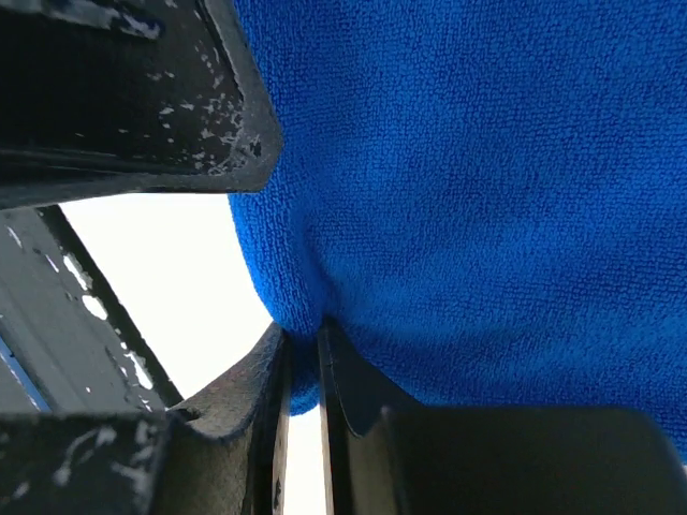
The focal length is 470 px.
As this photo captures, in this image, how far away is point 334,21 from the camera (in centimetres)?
11.3

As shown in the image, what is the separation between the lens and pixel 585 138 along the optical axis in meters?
0.11

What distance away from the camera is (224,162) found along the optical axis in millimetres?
79

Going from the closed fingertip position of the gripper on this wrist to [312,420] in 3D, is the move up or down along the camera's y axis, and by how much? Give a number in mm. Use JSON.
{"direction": "down", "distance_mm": 39}

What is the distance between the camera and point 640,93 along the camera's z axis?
0.10 metres

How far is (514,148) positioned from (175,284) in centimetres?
12.2

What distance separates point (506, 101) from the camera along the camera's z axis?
10.9 centimetres

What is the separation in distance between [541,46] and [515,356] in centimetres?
7.6

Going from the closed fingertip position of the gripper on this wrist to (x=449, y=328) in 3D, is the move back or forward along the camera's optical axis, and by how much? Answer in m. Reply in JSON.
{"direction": "back", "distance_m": 0.022}

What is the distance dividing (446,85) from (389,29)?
19 mm

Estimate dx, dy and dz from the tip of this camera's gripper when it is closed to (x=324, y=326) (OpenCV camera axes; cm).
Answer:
(0.6, -0.2, -2.0)

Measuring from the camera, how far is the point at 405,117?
0.12m

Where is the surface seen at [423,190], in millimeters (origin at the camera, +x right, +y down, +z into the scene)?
(20, -17, 118)

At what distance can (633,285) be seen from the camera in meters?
0.11

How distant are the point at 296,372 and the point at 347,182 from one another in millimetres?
55

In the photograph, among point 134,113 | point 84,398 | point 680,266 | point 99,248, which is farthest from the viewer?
point 84,398

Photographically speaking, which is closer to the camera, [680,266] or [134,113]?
[134,113]

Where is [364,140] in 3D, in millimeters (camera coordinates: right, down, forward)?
(5, -30, 119)

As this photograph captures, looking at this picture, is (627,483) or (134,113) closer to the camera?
(627,483)

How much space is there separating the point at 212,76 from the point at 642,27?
0.09 meters

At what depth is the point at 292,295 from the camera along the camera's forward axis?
0.413ft

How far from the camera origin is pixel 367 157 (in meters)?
0.12

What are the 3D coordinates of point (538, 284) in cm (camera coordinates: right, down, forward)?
(4.8, 0.7, 11.7)

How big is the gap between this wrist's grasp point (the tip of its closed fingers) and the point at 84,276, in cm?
9.6

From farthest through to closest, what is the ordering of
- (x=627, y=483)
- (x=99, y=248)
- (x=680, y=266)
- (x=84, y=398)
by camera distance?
(x=84, y=398) > (x=99, y=248) > (x=680, y=266) > (x=627, y=483)

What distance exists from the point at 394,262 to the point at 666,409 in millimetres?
76

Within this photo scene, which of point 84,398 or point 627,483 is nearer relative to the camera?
point 627,483
